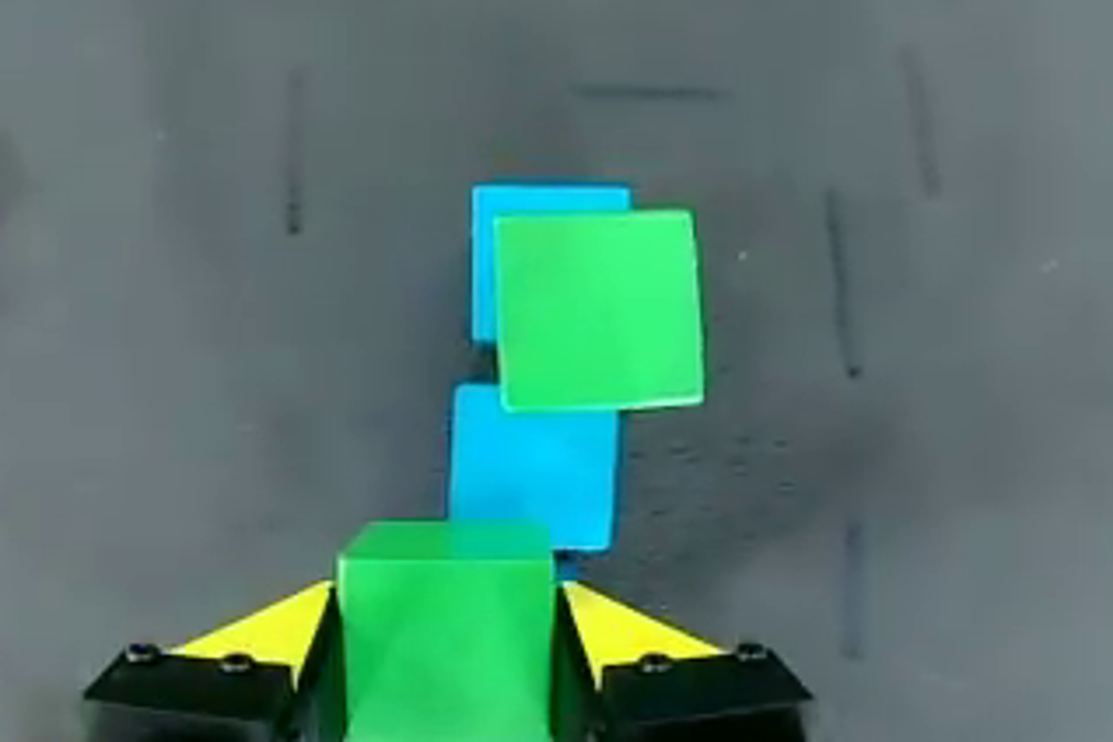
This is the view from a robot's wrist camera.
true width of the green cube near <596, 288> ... 2.9 centimetres
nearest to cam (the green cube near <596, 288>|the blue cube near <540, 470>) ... the green cube
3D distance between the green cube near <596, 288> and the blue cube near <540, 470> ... 4.1 centimetres
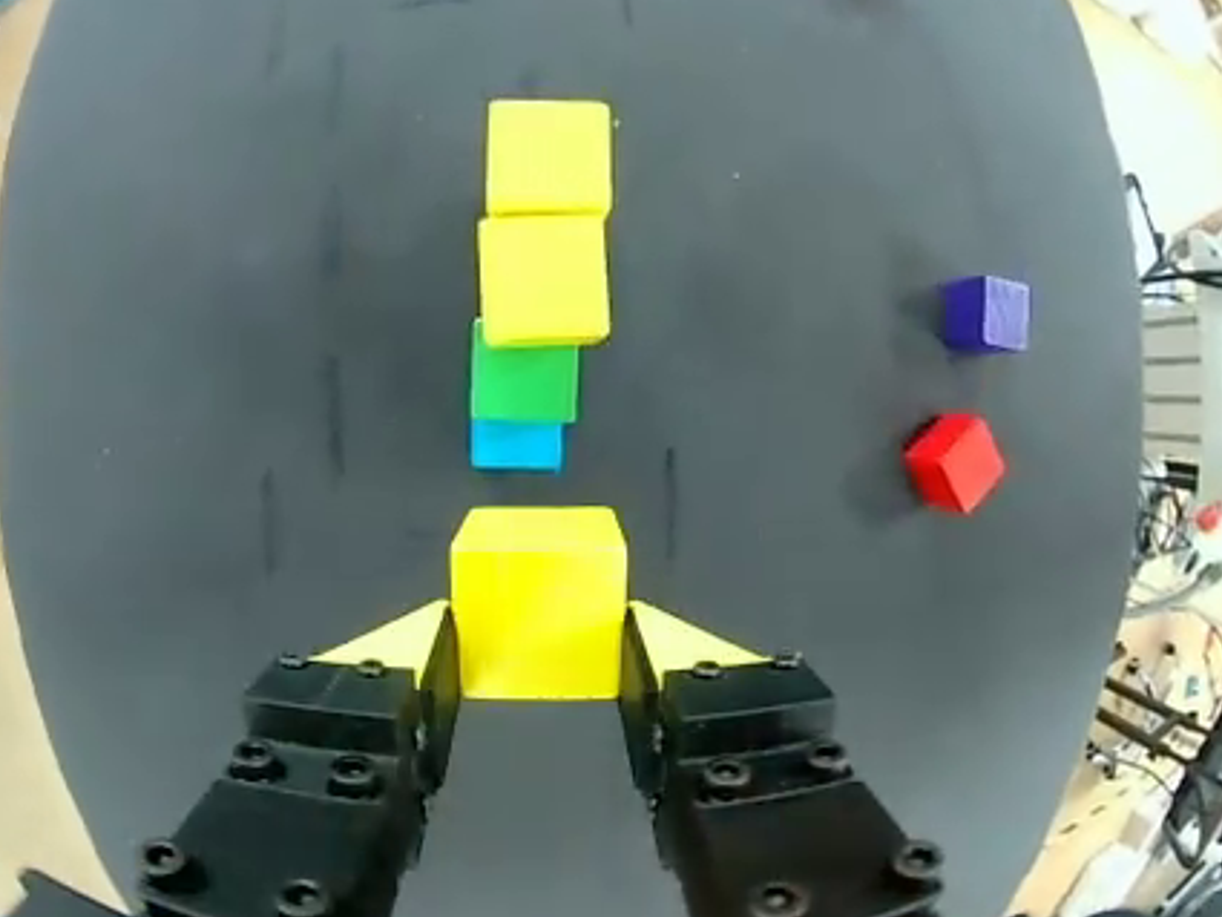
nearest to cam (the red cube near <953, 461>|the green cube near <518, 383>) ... the green cube
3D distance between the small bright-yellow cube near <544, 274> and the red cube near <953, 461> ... 18.6 centimetres
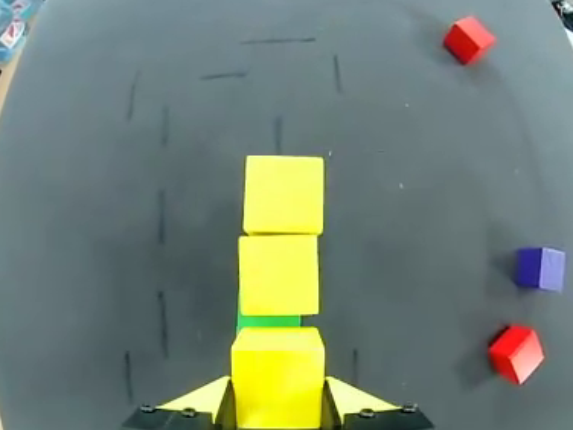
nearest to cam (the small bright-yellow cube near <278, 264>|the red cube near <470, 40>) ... the small bright-yellow cube
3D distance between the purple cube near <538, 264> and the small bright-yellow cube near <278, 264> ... 19.6 centimetres
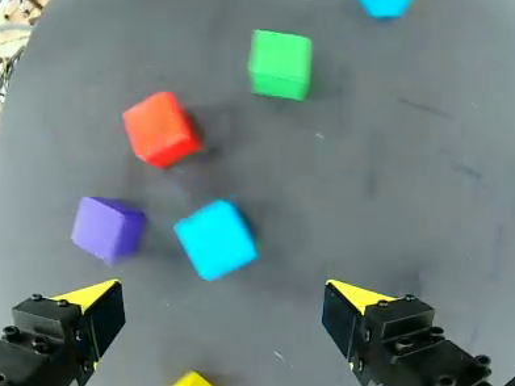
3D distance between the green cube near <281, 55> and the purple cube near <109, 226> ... 13.2 centimetres
